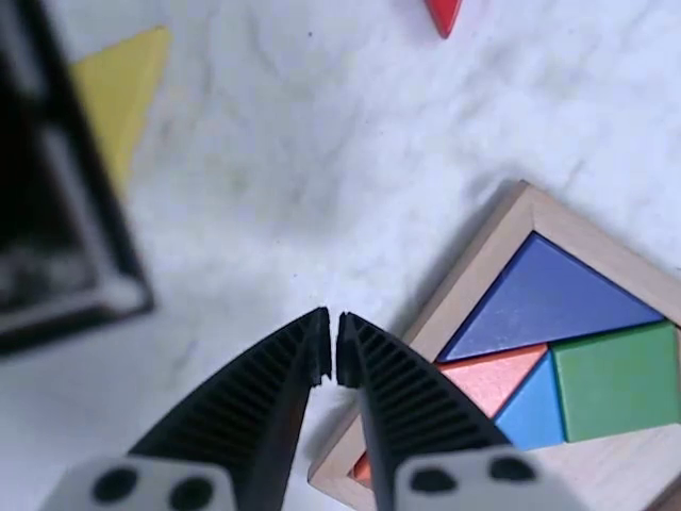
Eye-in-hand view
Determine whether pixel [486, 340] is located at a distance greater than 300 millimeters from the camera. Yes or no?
No.

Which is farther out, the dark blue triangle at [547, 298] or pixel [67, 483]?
The dark blue triangle at [547, 298].

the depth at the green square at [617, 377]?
144 millimeters.

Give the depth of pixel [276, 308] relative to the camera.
157 millimeters.

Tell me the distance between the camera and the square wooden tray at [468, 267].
140 millimeters.

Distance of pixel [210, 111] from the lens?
140 millimeters.

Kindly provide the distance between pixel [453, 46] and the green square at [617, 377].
107 millimeters.

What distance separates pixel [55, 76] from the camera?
138 millimeters.

